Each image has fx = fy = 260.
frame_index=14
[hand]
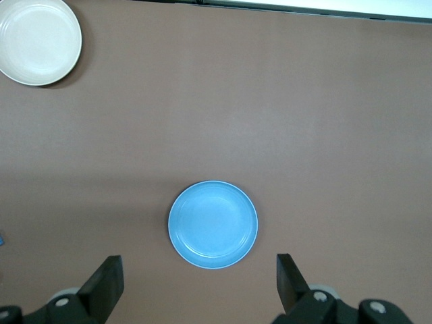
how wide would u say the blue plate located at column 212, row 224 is 19.7 centimetres
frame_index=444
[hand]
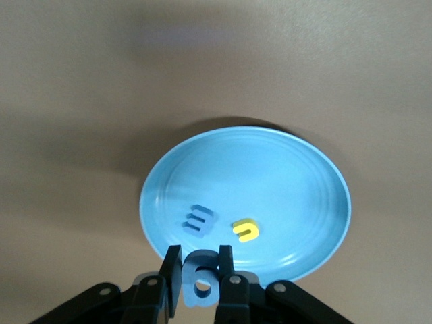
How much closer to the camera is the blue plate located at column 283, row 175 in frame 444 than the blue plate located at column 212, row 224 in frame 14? 35.2 centimetres
